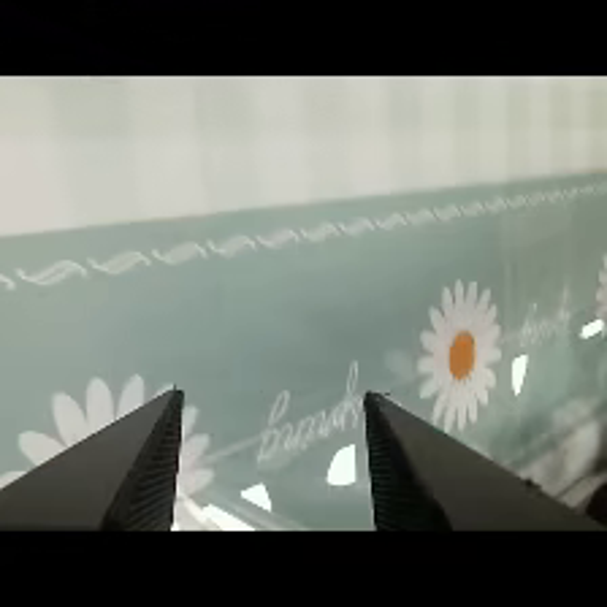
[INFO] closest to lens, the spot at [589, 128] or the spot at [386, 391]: The spot at [386, 391]
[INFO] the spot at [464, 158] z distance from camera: 19.4 in
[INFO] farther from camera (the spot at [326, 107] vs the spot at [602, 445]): The spot at [602, 445]
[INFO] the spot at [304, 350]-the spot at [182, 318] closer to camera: The spot at [182, 318]
